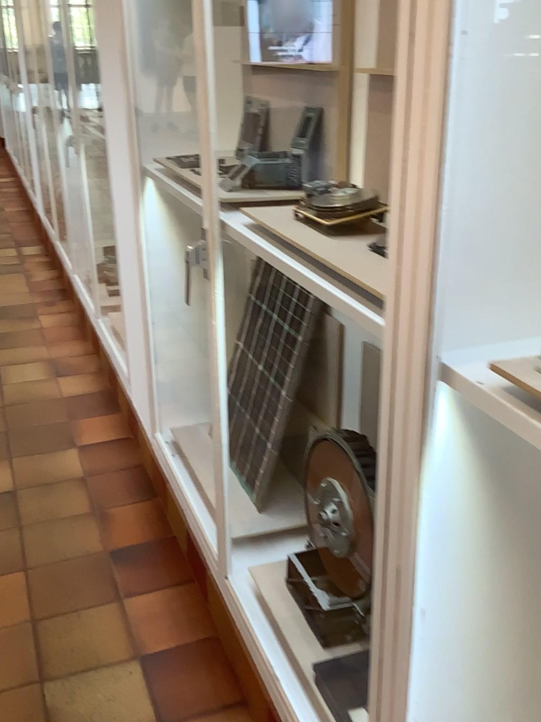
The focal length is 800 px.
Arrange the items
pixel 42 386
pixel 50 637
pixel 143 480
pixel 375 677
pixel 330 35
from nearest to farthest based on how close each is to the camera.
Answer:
pixel 375 677 < pixel 330 35 < pixel 50 637 < pixel 143 480 < pixel 42 386

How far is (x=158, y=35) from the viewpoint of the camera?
2.53 metres

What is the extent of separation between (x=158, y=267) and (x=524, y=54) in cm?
191

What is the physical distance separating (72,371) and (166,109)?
1666 millimetres

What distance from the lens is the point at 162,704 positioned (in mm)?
1980

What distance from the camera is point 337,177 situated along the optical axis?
190cm

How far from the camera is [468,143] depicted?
927 mm

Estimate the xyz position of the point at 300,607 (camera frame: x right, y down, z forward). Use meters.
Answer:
(0.07, 0.61, 2.00)

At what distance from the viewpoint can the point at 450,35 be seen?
0.86 metres

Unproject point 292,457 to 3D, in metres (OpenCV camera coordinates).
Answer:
(0.07, 0.31, 2.56)

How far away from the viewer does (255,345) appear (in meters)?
2.51

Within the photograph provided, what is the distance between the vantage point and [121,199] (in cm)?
287

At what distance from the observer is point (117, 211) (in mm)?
2912

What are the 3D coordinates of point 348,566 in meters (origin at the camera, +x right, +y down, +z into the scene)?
(0.18, 0.48, 1.86)

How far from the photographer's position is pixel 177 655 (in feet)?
7.02

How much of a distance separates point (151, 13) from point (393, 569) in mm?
2069

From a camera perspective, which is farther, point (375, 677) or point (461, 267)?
point (375, 677)

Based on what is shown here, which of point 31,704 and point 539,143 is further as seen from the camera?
point 31,704

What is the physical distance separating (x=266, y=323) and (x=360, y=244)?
3.39ft

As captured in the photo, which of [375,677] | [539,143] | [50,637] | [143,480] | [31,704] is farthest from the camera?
[143,480]

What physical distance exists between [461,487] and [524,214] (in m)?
0.38

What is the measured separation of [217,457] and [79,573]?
0.55 metres
